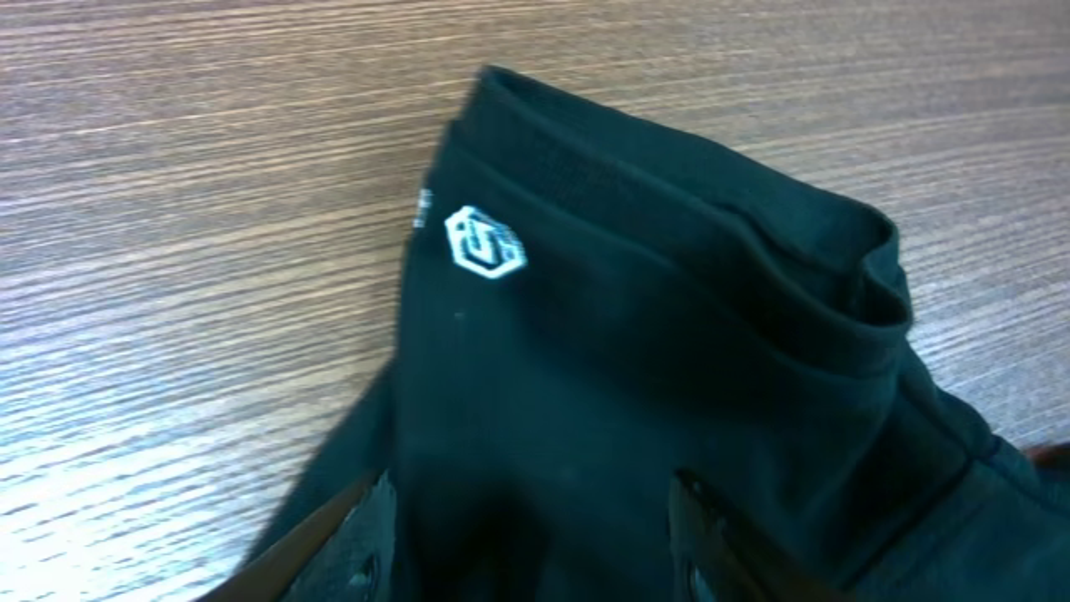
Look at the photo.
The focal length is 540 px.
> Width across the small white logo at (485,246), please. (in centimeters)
1.5
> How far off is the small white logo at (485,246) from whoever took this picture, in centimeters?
13.9
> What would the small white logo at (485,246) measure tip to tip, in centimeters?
2.2
